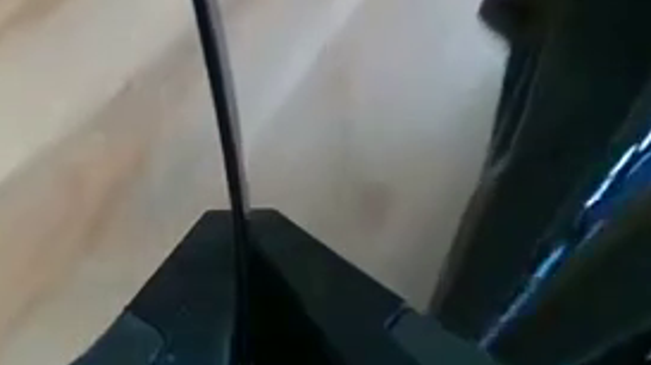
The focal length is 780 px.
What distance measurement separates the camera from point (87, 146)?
0.202 meters

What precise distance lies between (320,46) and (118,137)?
0.251 feet

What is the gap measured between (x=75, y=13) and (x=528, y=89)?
0.139 metres

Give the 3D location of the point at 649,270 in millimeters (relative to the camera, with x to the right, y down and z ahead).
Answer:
(49, 13, 132)

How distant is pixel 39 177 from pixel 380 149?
0.338ft

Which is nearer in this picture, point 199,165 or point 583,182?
point 583,182

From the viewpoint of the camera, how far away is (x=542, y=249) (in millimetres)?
134

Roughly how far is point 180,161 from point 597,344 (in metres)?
0.117

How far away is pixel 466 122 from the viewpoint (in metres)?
0.259

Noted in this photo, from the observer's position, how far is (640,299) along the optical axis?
0.133 meters

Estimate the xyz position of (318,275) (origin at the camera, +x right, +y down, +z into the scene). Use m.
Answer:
(-0.001, 0.010, 0.084)

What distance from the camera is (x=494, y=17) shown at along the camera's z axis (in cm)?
15.7

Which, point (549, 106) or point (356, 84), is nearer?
point (549, 106)

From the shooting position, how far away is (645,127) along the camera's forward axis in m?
0.139

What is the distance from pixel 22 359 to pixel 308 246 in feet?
0.366

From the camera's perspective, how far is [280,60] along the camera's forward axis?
240 mm

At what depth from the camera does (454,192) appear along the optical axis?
24.5cm

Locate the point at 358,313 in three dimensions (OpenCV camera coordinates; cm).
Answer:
(0.3, 1.2, 7.5)

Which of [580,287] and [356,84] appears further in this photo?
[356,84]

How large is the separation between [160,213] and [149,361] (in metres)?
0.144

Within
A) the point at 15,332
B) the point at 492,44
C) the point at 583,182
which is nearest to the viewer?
the point at 583,182

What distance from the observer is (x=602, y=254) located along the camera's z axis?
13.3cm

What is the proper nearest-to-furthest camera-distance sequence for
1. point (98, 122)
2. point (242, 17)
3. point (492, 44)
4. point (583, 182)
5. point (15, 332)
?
point (583, 182)
point (15, 332)
point (98, 122)
point (242, 17)
point (492, 44)
